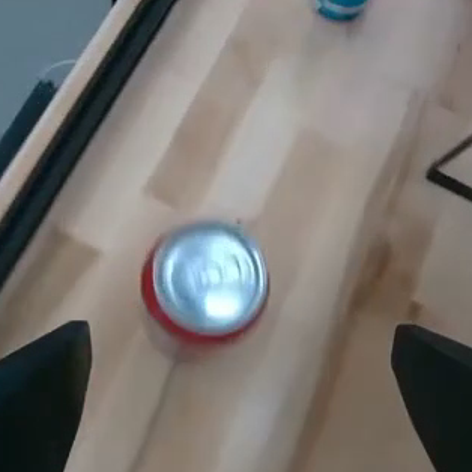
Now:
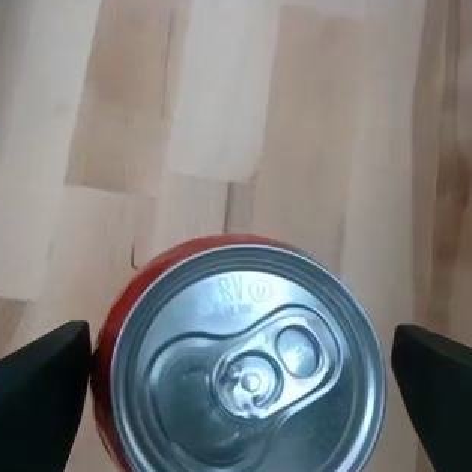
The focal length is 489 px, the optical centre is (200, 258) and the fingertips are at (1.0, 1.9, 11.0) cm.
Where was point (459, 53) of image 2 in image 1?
[403, 183]
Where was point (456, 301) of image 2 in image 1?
[357, 334]
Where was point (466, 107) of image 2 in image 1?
[399, 217]
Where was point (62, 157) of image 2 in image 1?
[145, 177]
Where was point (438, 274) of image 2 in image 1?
[350, 314]
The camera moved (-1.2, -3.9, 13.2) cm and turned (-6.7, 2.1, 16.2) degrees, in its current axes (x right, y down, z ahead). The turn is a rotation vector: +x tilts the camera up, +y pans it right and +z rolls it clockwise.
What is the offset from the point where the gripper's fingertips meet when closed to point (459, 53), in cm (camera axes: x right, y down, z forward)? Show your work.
In image 1: (403, 183)
Lens distortion: small
Corrected for the turn = (403, 183) rotated by (6.7, -2.1, -16.2) degrees = (351, 73)
Parallax in x = 351 - 459 = -108 px
Pixels from centre = 351 - 200 = 151 px
Depth = (focal length × move right - pixels from centre × move ahead) / parallax = (489 × (-1.2) - 151 × 13.2) / (-108) = (-586.8 - 1993.2) / (-108) = -2580 / (-108) = 23.9 cm
Right of the camera ≈ 12.8 cm
Down from the camera ≈ -10.2 cm
From the fingertips = (right, down, depth) - fingertips = (12.8, -10.2, 23.9) - (1.0, 1.9, 11.0) = (11.8, -12.1, 12.9) cm
Is that point where the fingertips would close? no
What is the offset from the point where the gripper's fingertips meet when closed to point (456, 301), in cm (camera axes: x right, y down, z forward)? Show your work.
In image 1: (357, 334)
Lens distortion: small
Corrected for the turn = (357, 334) rotated by (6.7, -2.1, -16.2) degrees = (343, 233)
Parallax in x = 343 - 456 = -113 px
Pixels from centre = 343 - 200 = 143 px
Depth = (focal length × move right - pixels from centre × move ahead) / parallax = (489 × (-1.2) - 143 × 13.2) / (-113) = (-586.8 - 1887.6) / (-113) = -2474.4 / (-113) = 21.9 cm
Right of the camera = (x - centre x) × depth / focal length = (456 - 200) × 21.9 / 489 = 11.5 cm
Down from the camera = (y - centre y) × depth / focal length = (301 - 258) × 21.9 / 489 = 1.9 cm
From the fingertips = (right, down, depth) - fingertips = (11.5, 1.9, 21.9) - (1.0, 1.9, 11.0) = (10.5, 0.0, 10.9) cm
Is that point where the fingertips would close? no
